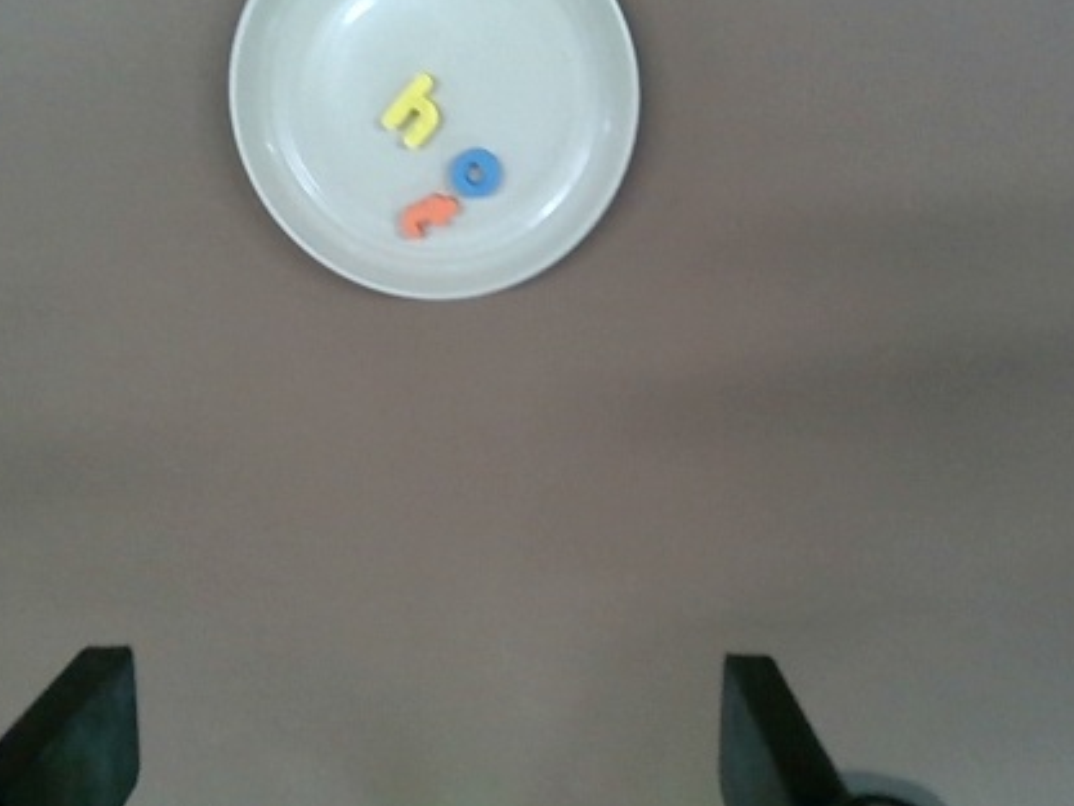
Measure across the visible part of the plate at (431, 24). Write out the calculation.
Real size ~ 19.8 cm
Opposite edges: (230, 92), (637, 92)
Size in pixels = 637 - 230 = 407 px
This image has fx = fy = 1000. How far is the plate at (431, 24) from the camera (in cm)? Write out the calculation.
Depth = focal length * real size / size in pixels = 1000 * 19.8 / 407 = 48.6 cm
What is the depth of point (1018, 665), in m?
0.61
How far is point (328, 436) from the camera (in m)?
0.56
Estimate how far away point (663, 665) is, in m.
0.61
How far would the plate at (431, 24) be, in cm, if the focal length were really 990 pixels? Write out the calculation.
Depth = focal length * real size / size in pixels = 990 * 19.8 / 407 = 48.2 cm
